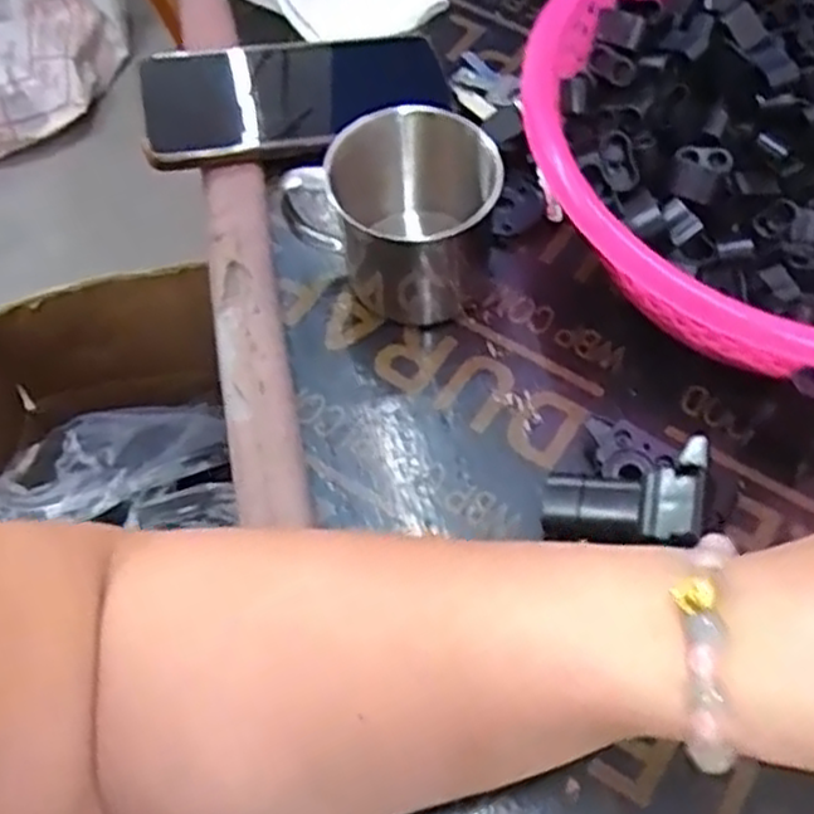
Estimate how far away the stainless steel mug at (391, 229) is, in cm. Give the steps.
Opposite edges: (280, 186), (503, 186)
Actual size ≈ 10.3 cm
Size in pixels = 503 - 280 = 223 px
Focal length ≈ 880 px
Depth = focal length * actual size / size in pixels = 880 * 10.3 / 223 = 40.6 cm
